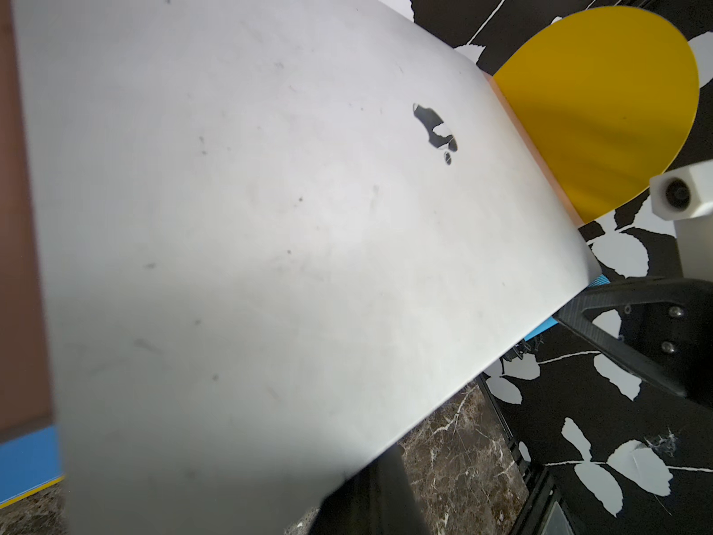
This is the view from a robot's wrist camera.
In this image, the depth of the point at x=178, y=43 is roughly 9 cm.
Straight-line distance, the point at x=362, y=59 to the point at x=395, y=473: 16 cm.
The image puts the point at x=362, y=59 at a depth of 15 cm.
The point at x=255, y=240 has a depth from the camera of 8 cm.
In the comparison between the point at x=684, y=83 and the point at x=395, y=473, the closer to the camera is the point at x=395, y=473.
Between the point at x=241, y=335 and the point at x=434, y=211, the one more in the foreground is the point at x=241, y=335.
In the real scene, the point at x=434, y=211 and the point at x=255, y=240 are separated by 8 cm, point to point.
